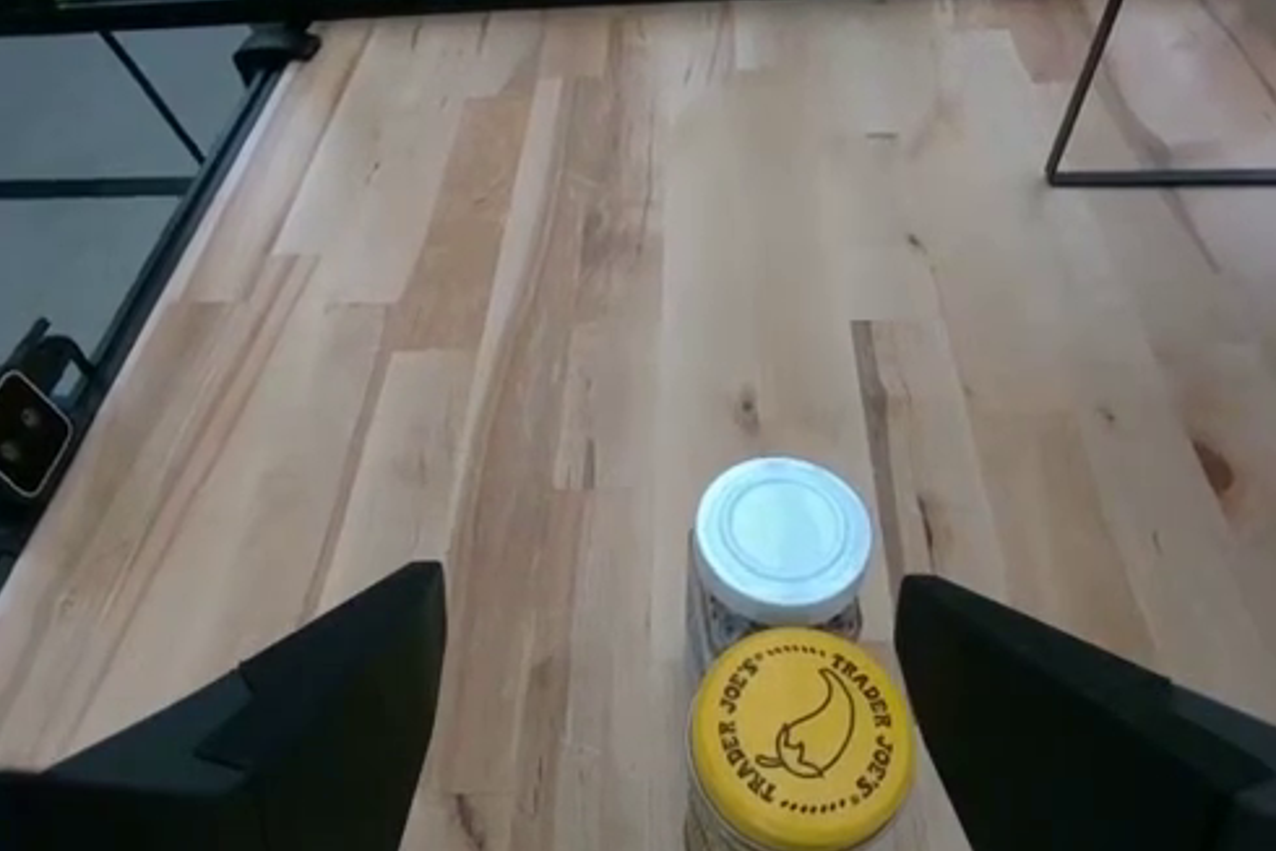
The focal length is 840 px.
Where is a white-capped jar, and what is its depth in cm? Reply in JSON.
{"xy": [782, 550], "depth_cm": 21.1}
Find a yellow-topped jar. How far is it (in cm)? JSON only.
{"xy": [803, 729], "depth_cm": 18.1}
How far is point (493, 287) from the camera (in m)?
0.439
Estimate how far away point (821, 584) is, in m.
0.204
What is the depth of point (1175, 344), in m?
0.379
